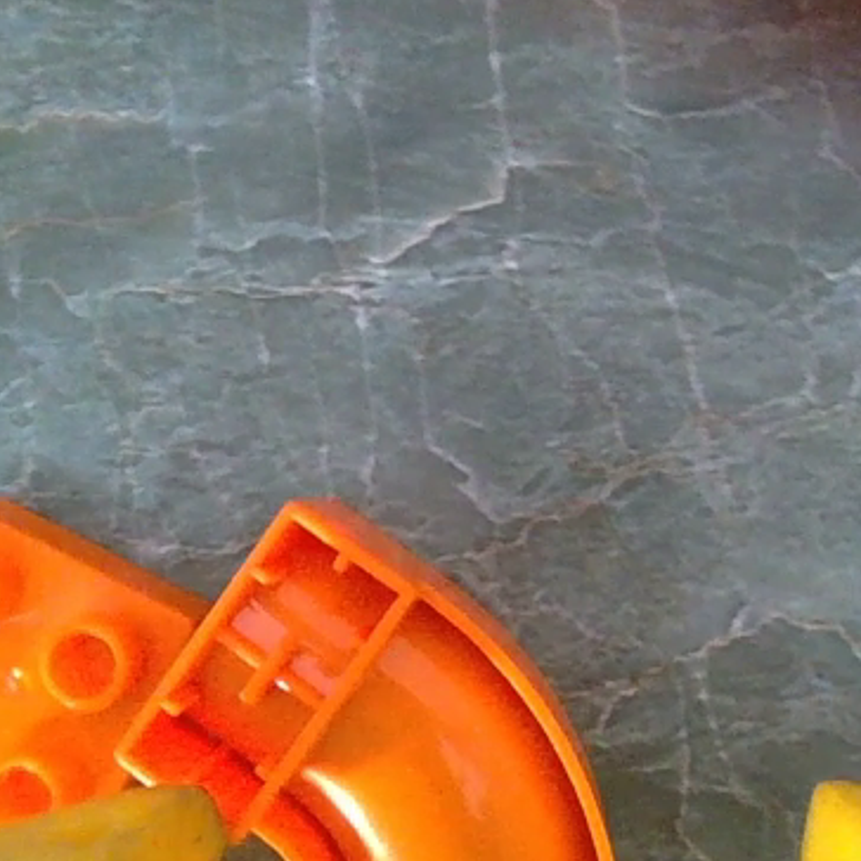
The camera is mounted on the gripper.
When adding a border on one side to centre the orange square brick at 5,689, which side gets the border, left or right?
left
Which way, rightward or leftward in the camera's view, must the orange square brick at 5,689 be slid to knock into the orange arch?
rightward
